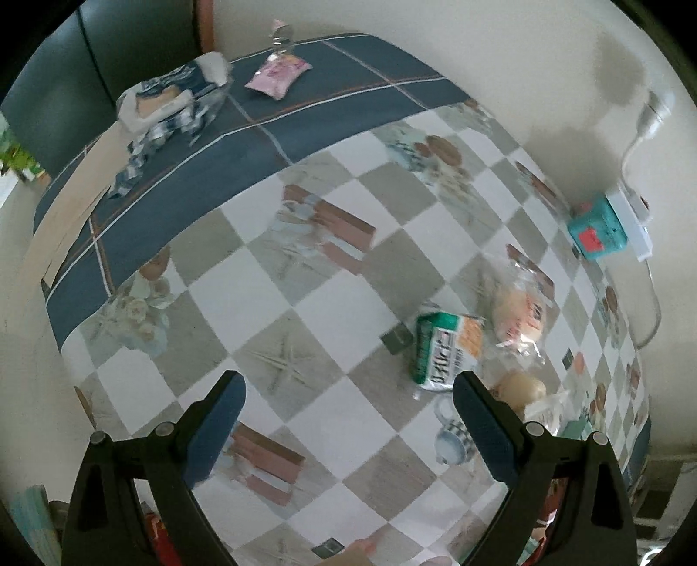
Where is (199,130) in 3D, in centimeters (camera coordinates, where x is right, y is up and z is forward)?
(-15.7, 18.0, 21.0)

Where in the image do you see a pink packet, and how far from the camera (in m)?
(279,76), 0.232 m

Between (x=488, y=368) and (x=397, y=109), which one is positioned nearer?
(x=488, y=368)

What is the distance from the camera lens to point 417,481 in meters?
0.19

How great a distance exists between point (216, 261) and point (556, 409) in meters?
0.34

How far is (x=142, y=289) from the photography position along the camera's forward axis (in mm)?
182

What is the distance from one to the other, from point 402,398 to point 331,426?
0.06 metres

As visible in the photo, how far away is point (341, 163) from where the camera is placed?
0.801 feet

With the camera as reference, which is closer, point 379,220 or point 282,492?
point 282,492

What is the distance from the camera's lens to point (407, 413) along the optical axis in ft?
0.66

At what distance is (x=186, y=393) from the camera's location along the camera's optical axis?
17.2 cm

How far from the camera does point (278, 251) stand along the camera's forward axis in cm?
21.2

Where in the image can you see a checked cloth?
(149, 143)

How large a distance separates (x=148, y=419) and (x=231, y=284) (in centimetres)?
13.7

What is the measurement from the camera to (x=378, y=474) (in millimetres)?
185

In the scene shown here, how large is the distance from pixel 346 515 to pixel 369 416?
9.4 centimetres

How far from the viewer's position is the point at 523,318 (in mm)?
193

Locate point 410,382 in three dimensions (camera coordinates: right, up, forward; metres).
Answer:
(0.052, -0.068, 0.208)

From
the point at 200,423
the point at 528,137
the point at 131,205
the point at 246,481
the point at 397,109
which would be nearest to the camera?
the point at 200,423
